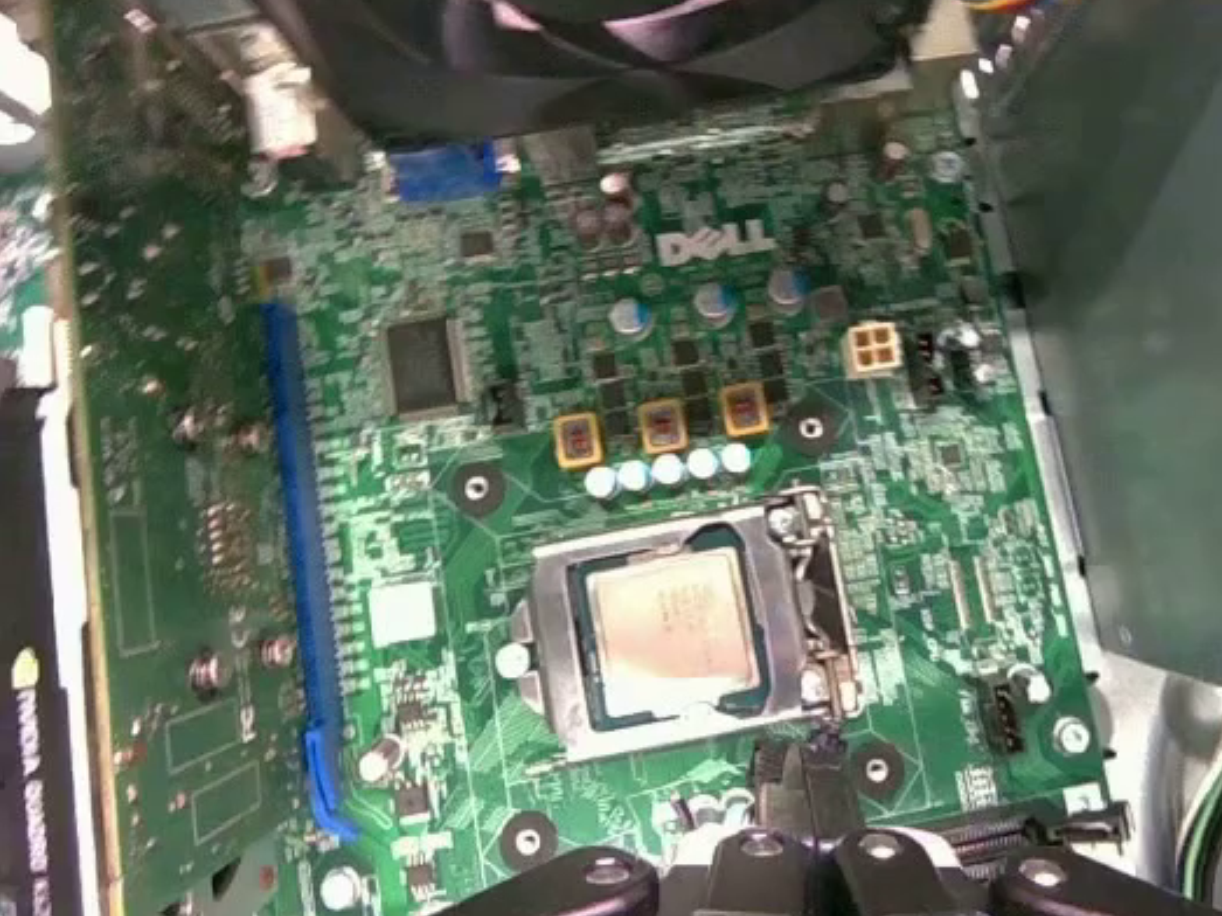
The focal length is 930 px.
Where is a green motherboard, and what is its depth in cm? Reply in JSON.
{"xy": [540, 372], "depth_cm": 20.9}
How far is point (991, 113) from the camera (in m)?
0.224
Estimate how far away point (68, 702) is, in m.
0.127
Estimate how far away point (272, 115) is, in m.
0.187
